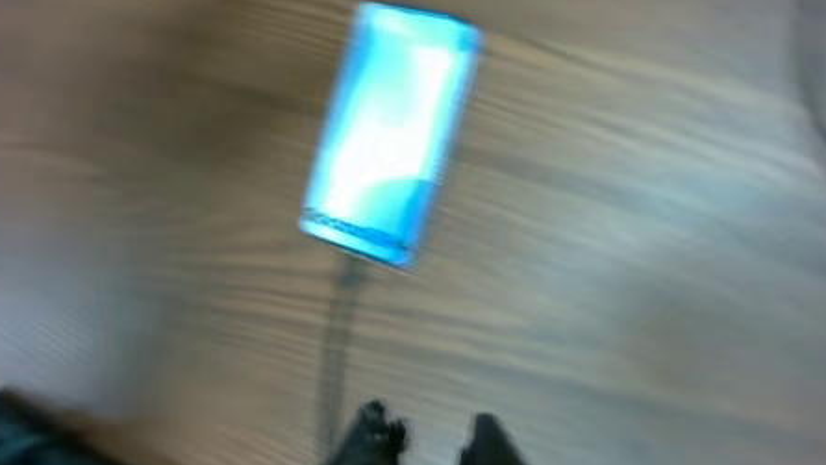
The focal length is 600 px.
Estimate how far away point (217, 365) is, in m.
0.421
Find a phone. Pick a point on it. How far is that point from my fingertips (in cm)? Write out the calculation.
Where the fingertips would meet: at (441, 442), depth ~ 9.5 cm
Phone: at (400, 91), depth ~ 37.6 cm
Forward = object depth - fingertip depth = 37.6 - 9.5 = 28.1 cm
Right of the fingertips ~ -2.6 cm
Down from the fingertips ~ -11.6 cm
Distance = sqrt(forward**2 + right**2 + down**2) = sqrt(28.1**2 + (-2.6)**2 + (-11.6)**2) = 30.5 cm
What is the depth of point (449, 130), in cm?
37.2
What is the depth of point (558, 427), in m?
0.343
